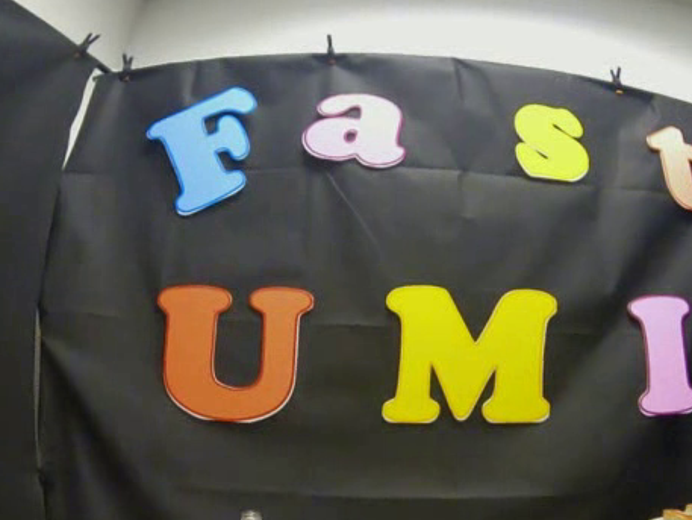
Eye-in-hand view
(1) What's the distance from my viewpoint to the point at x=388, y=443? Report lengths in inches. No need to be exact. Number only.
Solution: 34
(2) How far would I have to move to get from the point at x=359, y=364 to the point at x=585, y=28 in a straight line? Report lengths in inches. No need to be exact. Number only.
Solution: 55
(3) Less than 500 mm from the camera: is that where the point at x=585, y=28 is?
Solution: No
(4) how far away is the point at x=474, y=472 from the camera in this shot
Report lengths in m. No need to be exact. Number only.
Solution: 0.84
